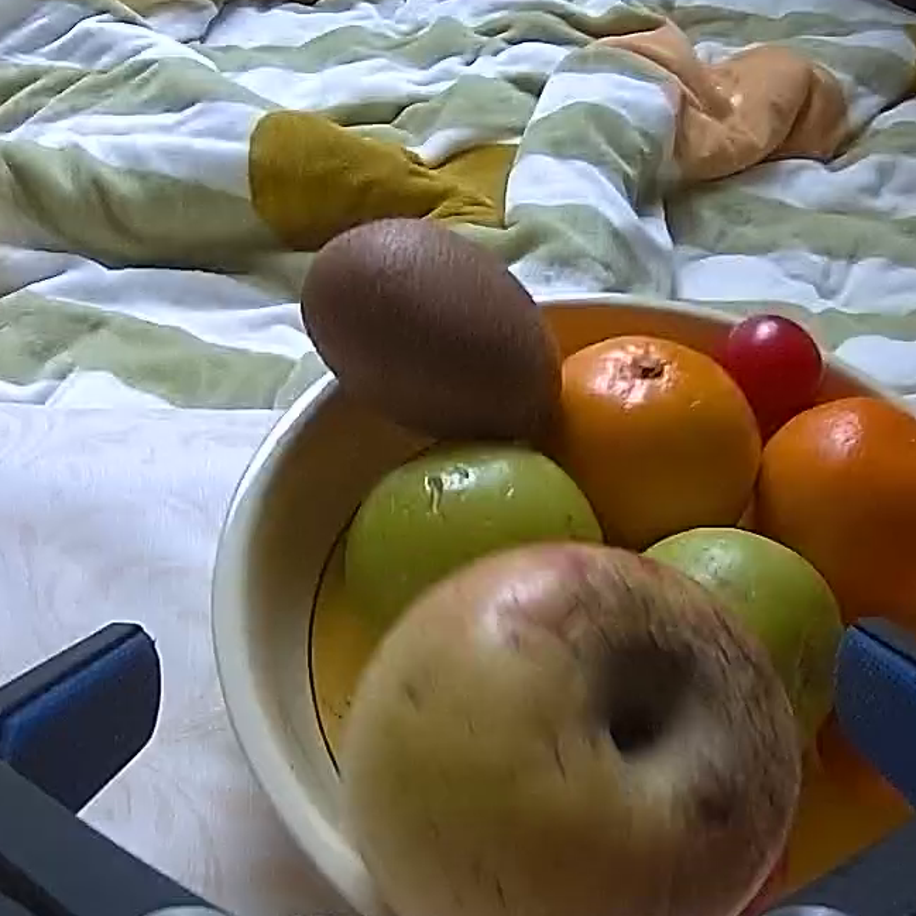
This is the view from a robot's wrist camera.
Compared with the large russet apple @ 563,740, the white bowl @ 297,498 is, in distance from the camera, farther.
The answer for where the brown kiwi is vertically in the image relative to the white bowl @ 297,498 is up.
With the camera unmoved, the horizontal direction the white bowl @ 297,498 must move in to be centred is right.
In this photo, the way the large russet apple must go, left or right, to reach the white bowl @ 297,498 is left.
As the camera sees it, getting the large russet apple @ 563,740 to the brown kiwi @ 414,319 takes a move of 3 cm to the left, 6 cm up and 8 cm forward.
